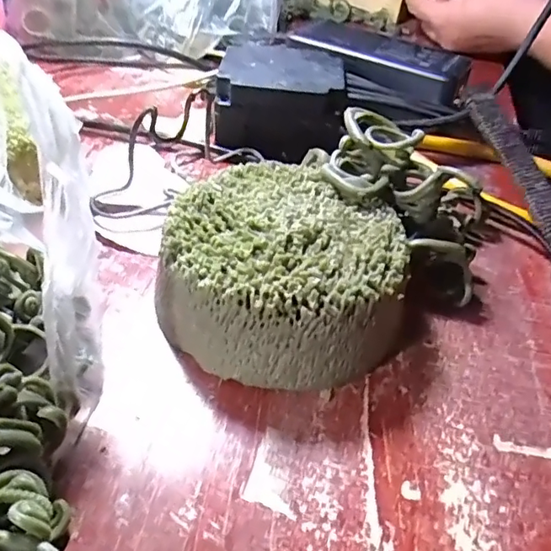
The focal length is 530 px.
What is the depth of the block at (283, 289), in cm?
22.9
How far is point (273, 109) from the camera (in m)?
0.33
